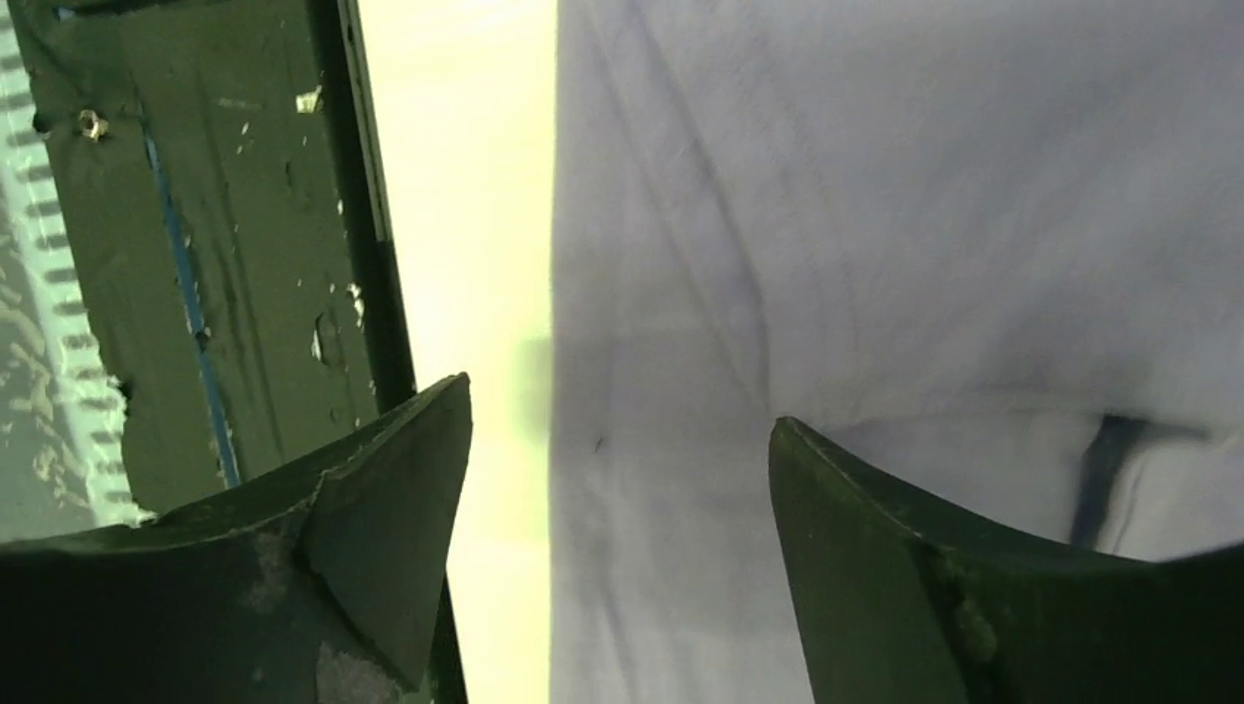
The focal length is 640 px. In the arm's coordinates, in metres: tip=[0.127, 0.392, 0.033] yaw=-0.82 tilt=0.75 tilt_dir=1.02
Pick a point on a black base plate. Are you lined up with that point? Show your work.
Black base plate: at (191, 250)
Going straight down, the gripper lands at: (631, 406)
Offset right in the image ≈ -0.139 m
Offset up in the image ≈ 0.040 m
Image right, in the arm's axes = (cos(yaw), sin(yaw)) = (cos(-0.82), sin(-0.82)) = (0.682, -0.731)
Image up, in the arm's axes = (-sin(yaw), cos(yaw)) = (0.731, 0.682)
Move = offset right × image right + offset up × image up = -0.139 × (0.682, -0.731) + 0.040 × (0.731, 0.682) = (-0.066, 0.129) m
Target = tip + move = (0.127, 0.392) + (-0.066, 0.129) = (0.061, 0.521) m
Distance to move = √((-0.066)² + 0.129²) = 0.145 m
Lined up (within 0.02 m)? 0.145 ≥ 0.02, so no
